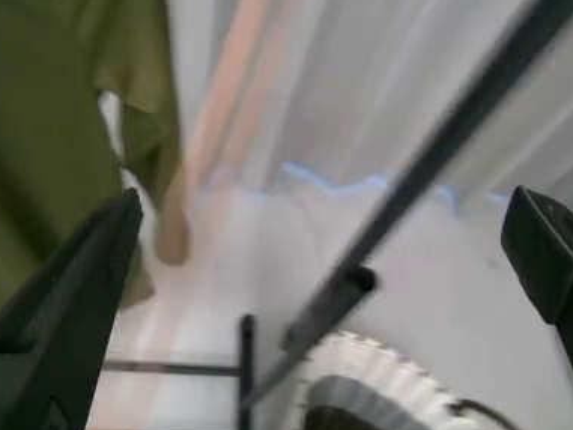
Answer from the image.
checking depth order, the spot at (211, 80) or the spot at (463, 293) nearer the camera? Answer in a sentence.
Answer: I'd say the spot at (211, 80).
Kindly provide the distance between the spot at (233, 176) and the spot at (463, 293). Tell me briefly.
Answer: approx 69.6 centimetres
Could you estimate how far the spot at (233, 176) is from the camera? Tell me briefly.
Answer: Roughly 129.1 centimetres from the viewpoint.
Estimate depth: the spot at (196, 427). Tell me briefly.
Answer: Close to 98.3 centimetres.
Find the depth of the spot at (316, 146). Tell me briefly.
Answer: Roughly 117.7 centimetres.
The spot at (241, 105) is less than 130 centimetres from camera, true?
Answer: yes
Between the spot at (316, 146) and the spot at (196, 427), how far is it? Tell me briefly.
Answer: Close to 68.1 centimetres.
